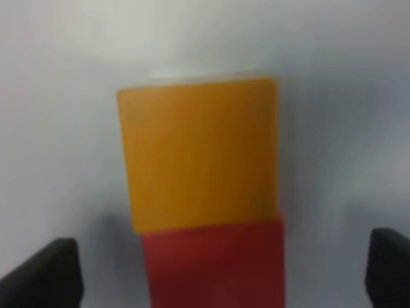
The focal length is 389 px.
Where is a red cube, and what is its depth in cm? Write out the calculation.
Pixel: (215, 263)
Opposite edges: (146, 266), (284, 263)
Size in the image = √((284 − 146)² + (266 − 263)²) = 138 px
Real size ≈ 4.1 cm
Distance = focal length × real size ÷ size in the image = 389 × 4.1 ÷ 138 = 11.6 cm
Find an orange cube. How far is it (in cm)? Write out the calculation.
Pixel: (202, 154)
Opposite edges: (126, 162), (277, 147)
Size in the image = √((277 − 126)² + (162 − 147)²) = 152 px
Real size ≈ 4.1 cm
Distance = focal length × real size ÷ size in the image = 389 × 4.1 ÷ 152 = 10.5 cm
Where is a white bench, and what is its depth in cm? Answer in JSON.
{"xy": [57, 97], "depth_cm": 13.5}
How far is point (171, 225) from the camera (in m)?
0.111
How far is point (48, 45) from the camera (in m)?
0.130
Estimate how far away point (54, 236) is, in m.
0.148
